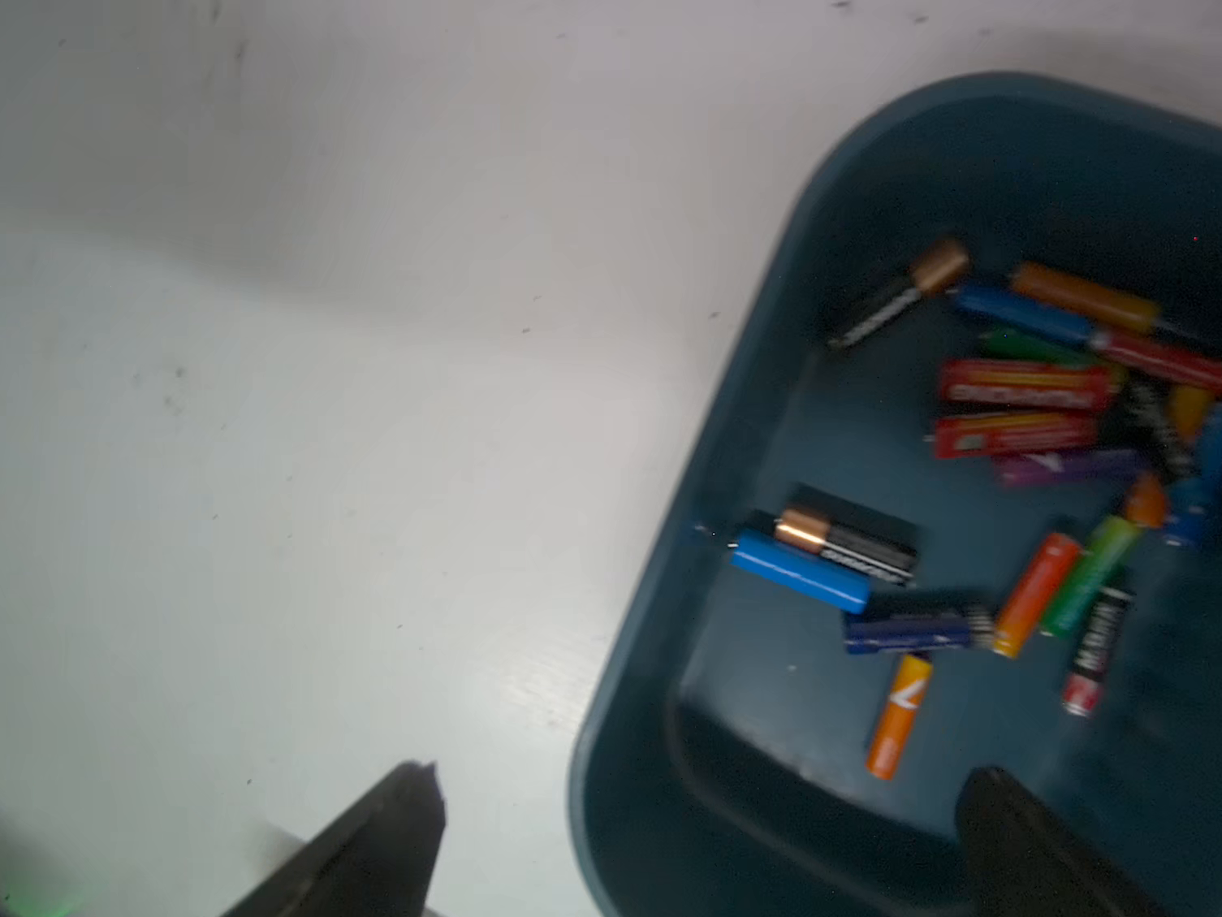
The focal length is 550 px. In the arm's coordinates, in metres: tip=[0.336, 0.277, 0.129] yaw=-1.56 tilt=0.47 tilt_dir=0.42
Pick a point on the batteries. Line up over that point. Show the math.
Batteries: at (1025, 398)
Where the gripper would land: (744, 620)
Error right in the picture ≈ 0.091 m
Error up in the picture ≈ 0.075 m
Picture right, in the arm's axes = (cos(yaw), sin(yaw)) = (cos(-1.56), sin(-1.56)) = (0.011, -1.000)
Picture up, in the arm's axes = (-sin(yaw), cos(yaw)) = (1.000, 0.011)
Move = error right × picture right + error up × picture up = 0.091 × (0.011, -1.000) + 0.075 × (1.000, 0.011) = (0.076, -0.090) m
Goal = tip + move = (0.336, 0.277) + (0.076, -0.090) = (0.412, 0.187) m
Length of the move = √(0.076² + (-0.090)²) = 0.118 m
Lined up to begin with (within 0.02 m)? 0.118 ≥ 0.02, so no
